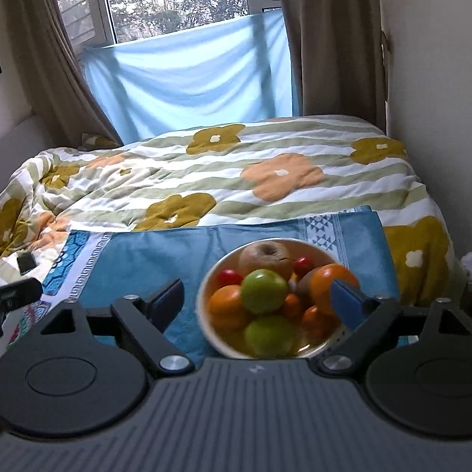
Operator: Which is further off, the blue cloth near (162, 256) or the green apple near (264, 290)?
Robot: I think the blue cloth.
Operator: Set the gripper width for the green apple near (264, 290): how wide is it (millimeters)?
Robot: It measures about 52 millimeters.
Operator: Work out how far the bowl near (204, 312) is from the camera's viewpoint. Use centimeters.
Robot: Maybe 33.6 centimeters.
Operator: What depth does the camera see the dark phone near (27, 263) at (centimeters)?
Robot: Its depth is about 78.6 centimeters.
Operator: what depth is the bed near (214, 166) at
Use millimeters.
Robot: 1072 millimeters or so.
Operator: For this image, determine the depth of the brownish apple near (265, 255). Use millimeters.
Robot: The camera is 353 millimeters from the brownish apple near (265, 255).
